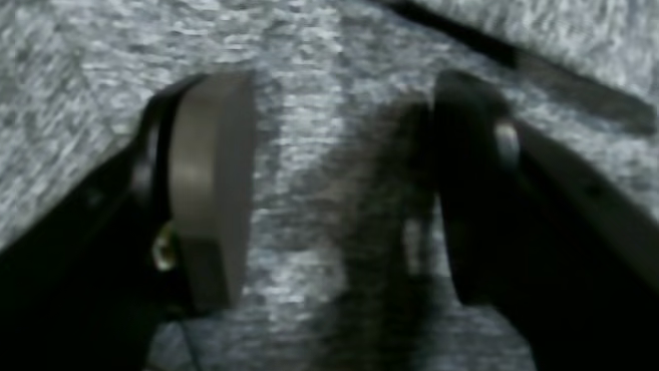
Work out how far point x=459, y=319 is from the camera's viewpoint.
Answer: 116mm
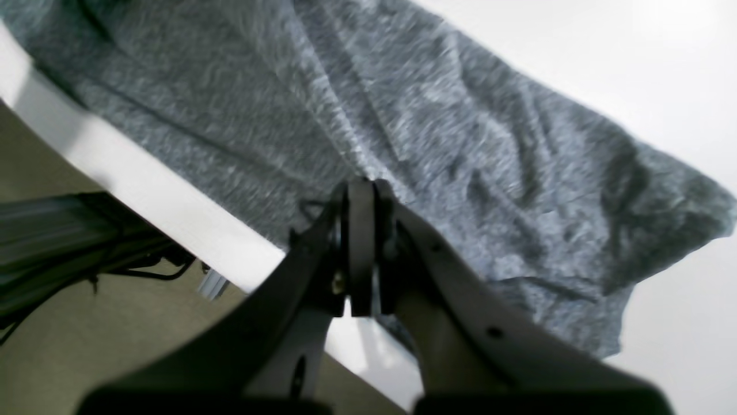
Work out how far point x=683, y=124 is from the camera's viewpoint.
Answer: 208mm
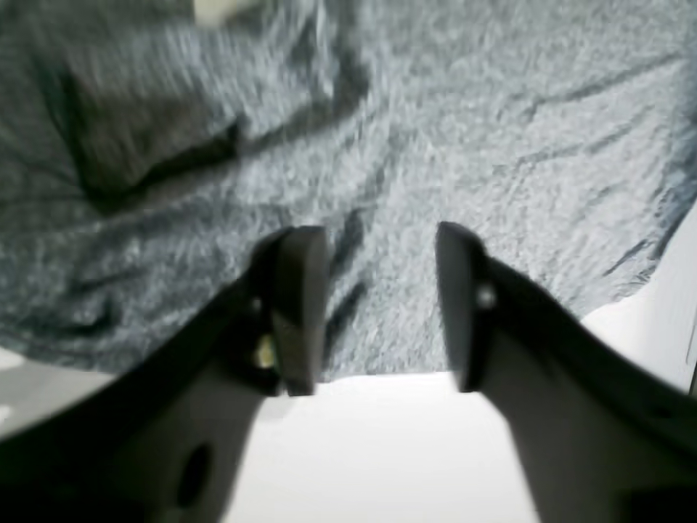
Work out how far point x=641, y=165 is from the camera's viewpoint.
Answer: 321mm
